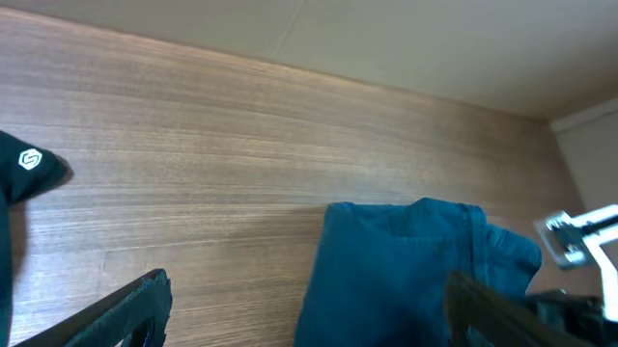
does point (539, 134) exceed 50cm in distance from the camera Yep
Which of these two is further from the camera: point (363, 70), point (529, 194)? It would be point (529, 194).
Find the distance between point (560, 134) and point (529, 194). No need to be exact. Close to 26cm.
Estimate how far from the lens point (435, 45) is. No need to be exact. 50cm or so.
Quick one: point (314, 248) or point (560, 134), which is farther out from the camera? Point (560, 134) is the more distant one.
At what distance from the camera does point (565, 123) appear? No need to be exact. About 78cm.
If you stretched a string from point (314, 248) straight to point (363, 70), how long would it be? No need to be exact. They're about 32cm apart.
